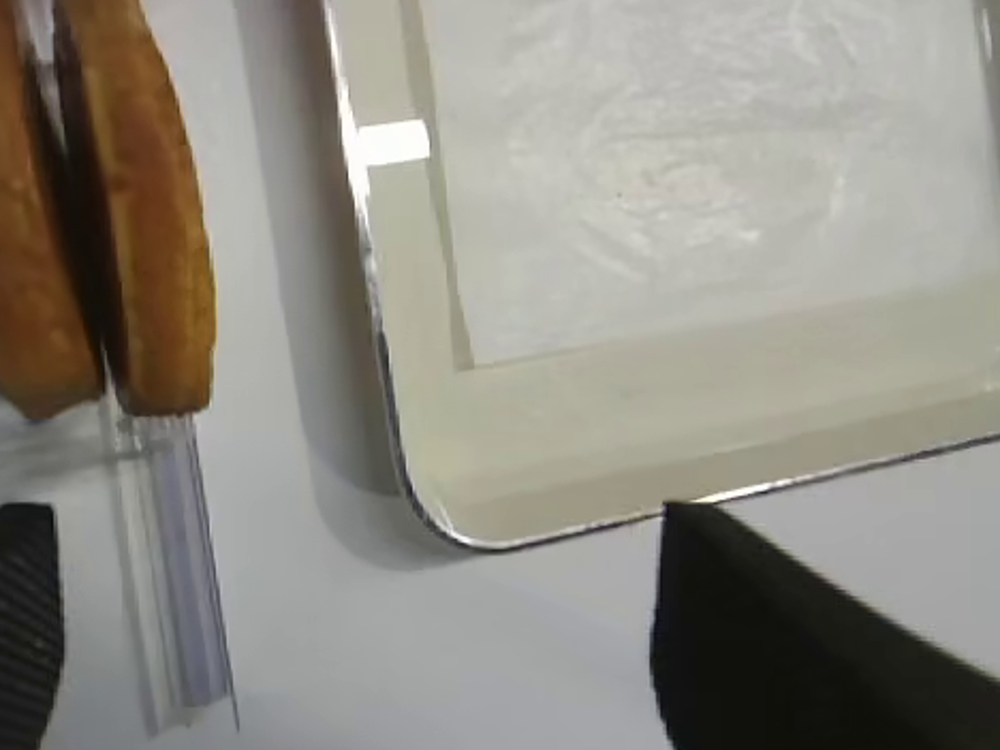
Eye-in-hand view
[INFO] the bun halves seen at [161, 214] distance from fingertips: 10.1 centimetres
